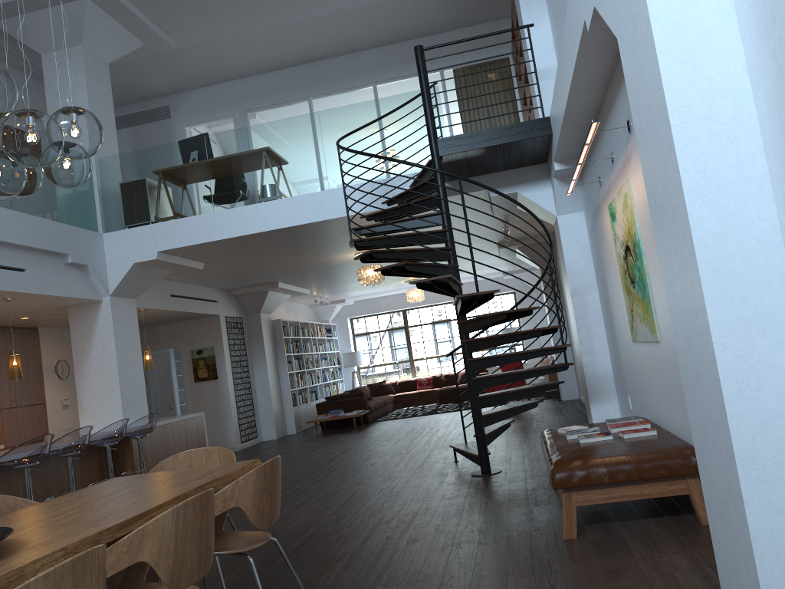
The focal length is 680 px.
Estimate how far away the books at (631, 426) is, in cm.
502.9
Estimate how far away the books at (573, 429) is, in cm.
536.5
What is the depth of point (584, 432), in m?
5.024
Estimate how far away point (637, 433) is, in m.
4.685
